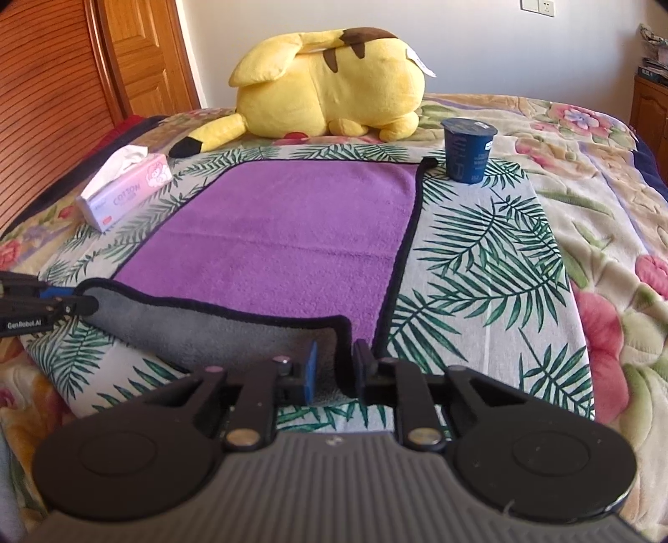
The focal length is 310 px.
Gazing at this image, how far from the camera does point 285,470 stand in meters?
0.047

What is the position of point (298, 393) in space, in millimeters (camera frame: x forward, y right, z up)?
(86, -11, -35)

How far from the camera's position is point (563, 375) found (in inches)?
5.97

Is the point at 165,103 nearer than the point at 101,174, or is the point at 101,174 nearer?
the point at 101,174

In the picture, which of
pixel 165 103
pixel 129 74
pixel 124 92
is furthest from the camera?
pixel 165 103

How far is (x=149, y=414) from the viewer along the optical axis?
0.190 feet

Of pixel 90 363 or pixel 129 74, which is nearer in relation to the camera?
pixel 90 363

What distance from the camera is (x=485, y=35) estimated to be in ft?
3.121

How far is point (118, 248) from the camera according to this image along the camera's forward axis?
1.002 ft

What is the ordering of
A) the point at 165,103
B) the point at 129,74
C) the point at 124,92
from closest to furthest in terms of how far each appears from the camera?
the point at 124,92
the point at 129,74
the point at 165,103

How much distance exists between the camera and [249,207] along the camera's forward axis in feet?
1.076

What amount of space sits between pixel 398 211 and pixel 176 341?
0.738 feet

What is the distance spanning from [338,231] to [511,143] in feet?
1.349

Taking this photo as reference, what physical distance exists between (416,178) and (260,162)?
0.751ft

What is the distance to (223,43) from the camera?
1313mm

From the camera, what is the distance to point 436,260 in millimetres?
241

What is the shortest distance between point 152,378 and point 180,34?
1997mm

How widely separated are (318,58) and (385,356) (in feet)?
1.789

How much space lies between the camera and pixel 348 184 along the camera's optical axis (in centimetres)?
33.9

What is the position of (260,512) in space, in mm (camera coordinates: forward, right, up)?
(37, -12, -37)

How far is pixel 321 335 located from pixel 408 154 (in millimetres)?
322

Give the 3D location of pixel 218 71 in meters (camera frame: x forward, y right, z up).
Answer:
(1.458, -0.696, 1.209)

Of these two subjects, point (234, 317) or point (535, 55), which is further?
point (535, 55)
